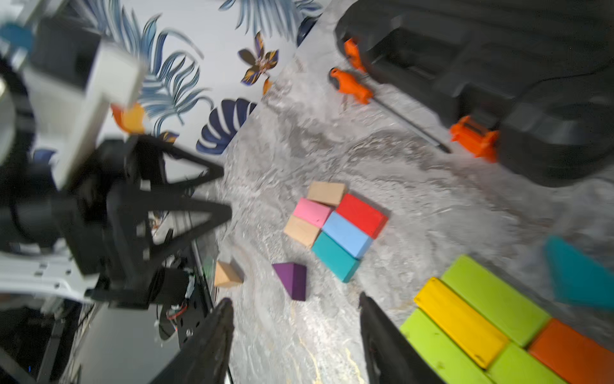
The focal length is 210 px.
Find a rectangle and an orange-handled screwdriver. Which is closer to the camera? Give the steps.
Rectangle: pixel (483, 341), depth ≈ 16.3 cm
Orange-handled screwdriver: pixel (342, 79), depth ≈ 36.9 cm
Comparison: 16.3 < 36.9
Answer: rectangle
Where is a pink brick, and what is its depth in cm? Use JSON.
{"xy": [310, 211], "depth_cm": 31.5}
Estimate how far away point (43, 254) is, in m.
0.305
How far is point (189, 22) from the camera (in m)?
0.505
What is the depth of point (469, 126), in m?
0.205
